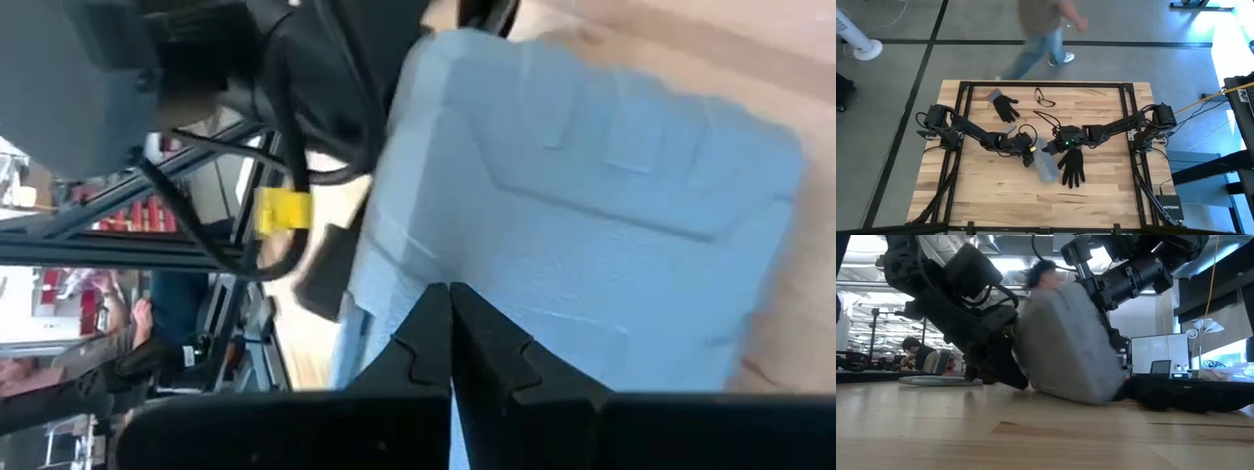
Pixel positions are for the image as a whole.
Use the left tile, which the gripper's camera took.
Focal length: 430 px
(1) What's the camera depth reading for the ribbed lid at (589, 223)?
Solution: 11.9cm
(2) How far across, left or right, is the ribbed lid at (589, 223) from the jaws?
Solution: Right 3.6cm
